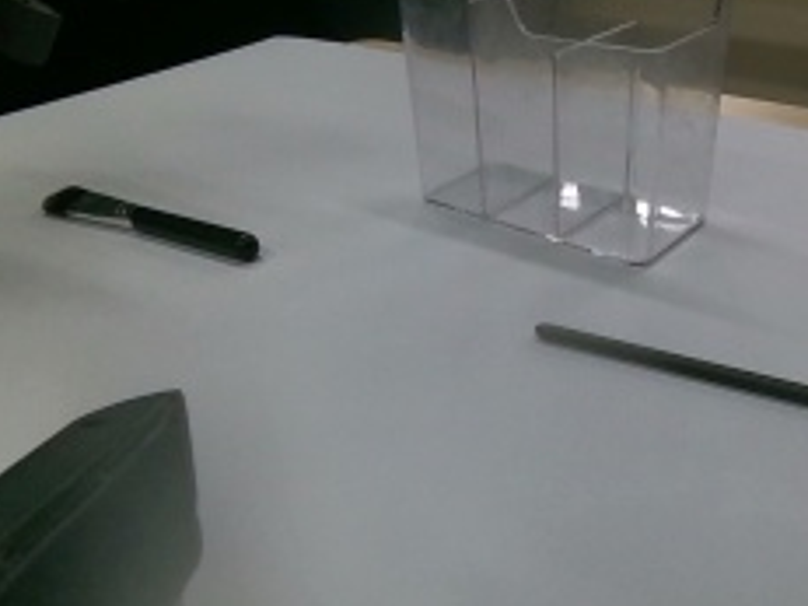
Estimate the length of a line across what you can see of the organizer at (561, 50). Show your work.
True span ≈ 13.5 cm
Edge pixels: (409, 99), (716, 121)
Span in the image = √((716 − 409)² + (121 − 99)²) = 308 px
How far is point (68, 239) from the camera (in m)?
0.36
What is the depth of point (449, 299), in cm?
29.7
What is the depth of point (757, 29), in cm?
141.7
